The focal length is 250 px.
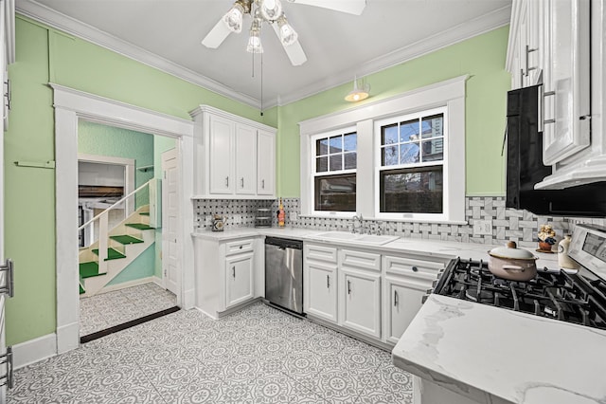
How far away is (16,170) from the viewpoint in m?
1.97

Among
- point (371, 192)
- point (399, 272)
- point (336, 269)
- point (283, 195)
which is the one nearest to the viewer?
point (399, 272)

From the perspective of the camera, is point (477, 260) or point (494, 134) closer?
point (477, 260)

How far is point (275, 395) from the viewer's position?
1.70 m

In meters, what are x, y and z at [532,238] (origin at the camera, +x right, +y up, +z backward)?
(1.84, -0.29, -2.03)

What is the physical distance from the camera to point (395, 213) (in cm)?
288

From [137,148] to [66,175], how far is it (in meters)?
3.23

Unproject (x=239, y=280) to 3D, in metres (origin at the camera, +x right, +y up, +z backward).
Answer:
(-0.75, -0.91, -2.95)

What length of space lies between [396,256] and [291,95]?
2.71 meters

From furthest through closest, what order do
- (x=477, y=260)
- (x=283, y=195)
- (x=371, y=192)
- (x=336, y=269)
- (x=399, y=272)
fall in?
1. (x=283, y=195)
2. (x=371, y=192)
3. (x=336, y=269)
4. (x=399, y=272)
5. (x=477, y=260)

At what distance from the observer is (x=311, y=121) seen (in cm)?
346

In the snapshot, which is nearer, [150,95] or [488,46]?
[488,46]

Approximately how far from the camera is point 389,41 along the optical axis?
8.25 ft

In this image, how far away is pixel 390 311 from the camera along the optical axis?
7.09 feet

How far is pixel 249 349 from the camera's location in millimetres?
2217

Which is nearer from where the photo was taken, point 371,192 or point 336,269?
point 336,269

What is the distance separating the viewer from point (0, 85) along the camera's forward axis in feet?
3.93

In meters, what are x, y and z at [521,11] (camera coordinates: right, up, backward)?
(1.24, 1.08, -1.44)

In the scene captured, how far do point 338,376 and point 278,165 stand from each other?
9.15 ft

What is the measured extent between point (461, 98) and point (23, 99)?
3.71m

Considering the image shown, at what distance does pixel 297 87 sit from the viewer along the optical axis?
3.51 metres

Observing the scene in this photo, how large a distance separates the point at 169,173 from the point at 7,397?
8.52 feet

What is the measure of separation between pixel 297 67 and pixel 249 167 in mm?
1380
